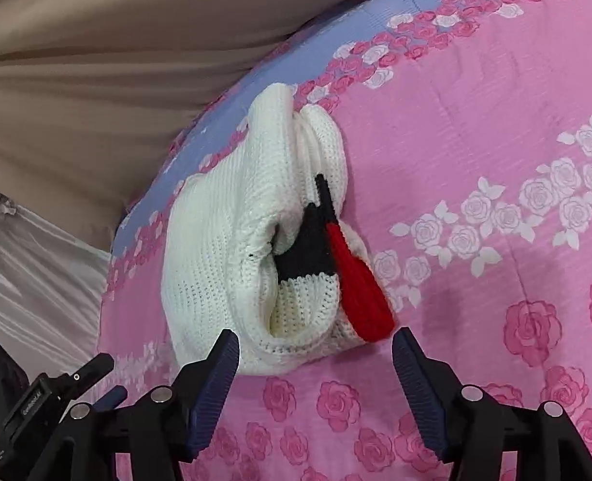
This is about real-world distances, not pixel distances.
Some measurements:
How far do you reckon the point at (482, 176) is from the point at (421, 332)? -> 4.6 in.
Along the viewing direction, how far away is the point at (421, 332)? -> 6.8 in.
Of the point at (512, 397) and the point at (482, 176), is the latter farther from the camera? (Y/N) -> Y.
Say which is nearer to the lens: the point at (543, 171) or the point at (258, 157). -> The point at (543, 171).
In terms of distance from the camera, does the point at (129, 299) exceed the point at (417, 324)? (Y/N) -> Y.
